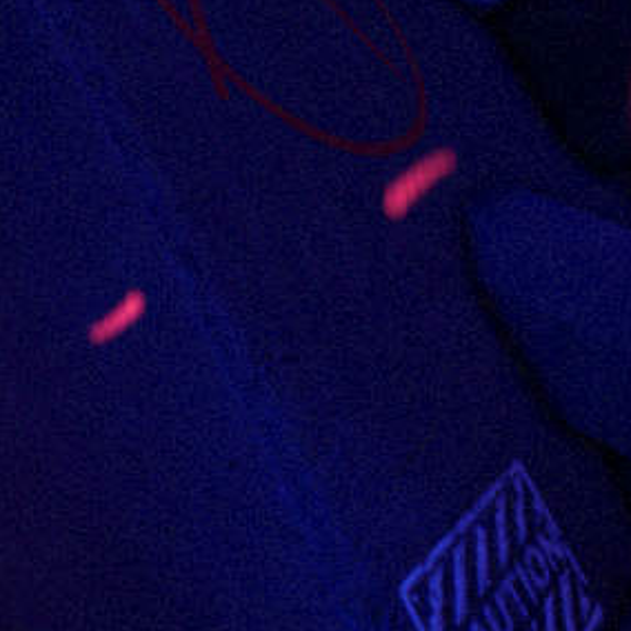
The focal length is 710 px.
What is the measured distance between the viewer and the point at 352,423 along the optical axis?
223 centimetres

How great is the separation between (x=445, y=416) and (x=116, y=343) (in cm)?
116

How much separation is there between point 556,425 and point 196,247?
1.78 m

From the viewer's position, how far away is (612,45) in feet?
13.8

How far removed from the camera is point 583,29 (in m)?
4.25

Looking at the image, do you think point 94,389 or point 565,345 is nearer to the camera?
point 94,389

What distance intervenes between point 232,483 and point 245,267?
0.64m

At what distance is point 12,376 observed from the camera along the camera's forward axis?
9.16ft

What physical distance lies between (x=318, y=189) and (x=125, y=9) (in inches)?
35.9

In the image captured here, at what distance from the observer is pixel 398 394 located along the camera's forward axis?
8.01 feet

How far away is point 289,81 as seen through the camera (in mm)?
2740

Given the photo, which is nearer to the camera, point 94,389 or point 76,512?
point 94,389

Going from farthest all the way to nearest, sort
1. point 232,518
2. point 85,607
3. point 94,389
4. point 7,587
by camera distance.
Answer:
1. point 7,587
2. point 85,607
3. point 94,389
4. point 232,518

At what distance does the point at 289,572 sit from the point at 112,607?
1068 mm

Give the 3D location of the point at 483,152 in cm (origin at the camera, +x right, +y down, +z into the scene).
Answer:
(84, -84, 367)

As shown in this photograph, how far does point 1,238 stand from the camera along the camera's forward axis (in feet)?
8.43

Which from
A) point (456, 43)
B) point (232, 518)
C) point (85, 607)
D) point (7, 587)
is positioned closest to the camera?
point (232, 518)

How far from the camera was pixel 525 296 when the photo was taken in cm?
301

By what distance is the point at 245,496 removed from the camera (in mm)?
2122

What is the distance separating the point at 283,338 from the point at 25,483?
152 cm

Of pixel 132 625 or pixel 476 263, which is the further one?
pixel 476 263

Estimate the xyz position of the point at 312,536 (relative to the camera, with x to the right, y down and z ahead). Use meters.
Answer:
(-0.02, 0.59, 2.00)

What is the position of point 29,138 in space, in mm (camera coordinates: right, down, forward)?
(-973, -602, 2289)
